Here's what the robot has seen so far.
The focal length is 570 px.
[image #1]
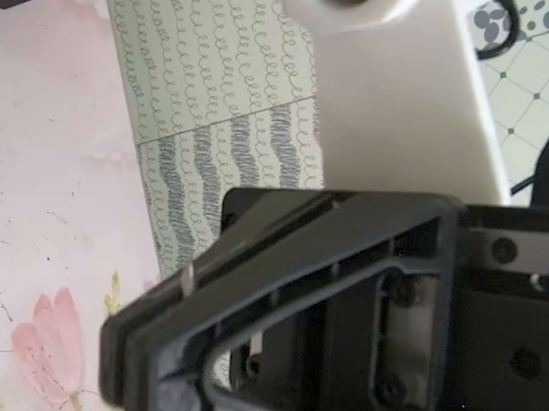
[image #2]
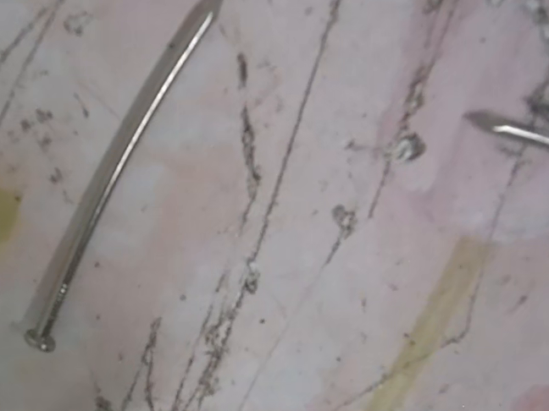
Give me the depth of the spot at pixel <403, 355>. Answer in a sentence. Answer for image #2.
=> The z-distance from the camera to the spot at pixel <403, 355> is 13.7 cm.
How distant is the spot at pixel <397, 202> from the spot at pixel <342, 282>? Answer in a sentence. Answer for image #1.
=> The segment joining the spot at pixel <342, 282> and the spot at pixel <397, 202> has a length of 2.7 cm.
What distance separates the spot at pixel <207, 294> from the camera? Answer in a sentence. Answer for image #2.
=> The spot at pixel <207, 294> lies at roughly 12.2 cm from the camera.
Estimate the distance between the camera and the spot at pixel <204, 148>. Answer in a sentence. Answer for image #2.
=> The estimated depth of the spot at pixel <204, 148> from the camera is 11.5 cm.
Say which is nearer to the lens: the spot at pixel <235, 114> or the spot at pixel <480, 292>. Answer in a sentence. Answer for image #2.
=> The nearer to the camera, of the spot at pixel <235, 114> and the spot at pixel <480, 292>, is the spot at pixel <235, 114>.
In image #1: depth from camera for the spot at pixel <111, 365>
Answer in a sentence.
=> The range from the camera to the spot at pixel <111, 365> is 9.8 cm.
